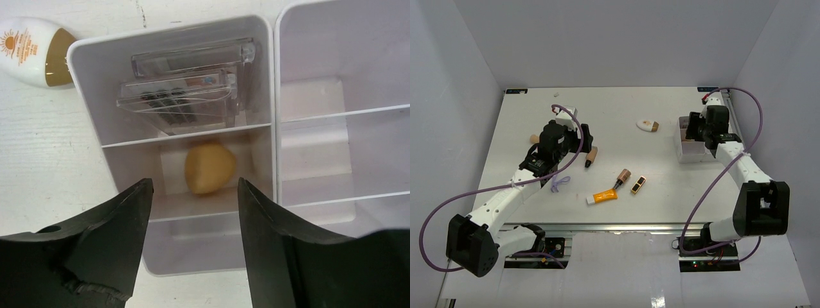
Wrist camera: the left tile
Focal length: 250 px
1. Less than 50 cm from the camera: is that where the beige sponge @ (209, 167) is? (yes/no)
Yes
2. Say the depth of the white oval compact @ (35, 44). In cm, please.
Approximately 22.8 cm
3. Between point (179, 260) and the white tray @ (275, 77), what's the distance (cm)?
Approximately 15.7 cm
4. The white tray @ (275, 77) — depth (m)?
Approximately 0.115 m
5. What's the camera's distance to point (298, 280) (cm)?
Approximately 5.9 cm
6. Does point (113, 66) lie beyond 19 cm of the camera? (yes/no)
No
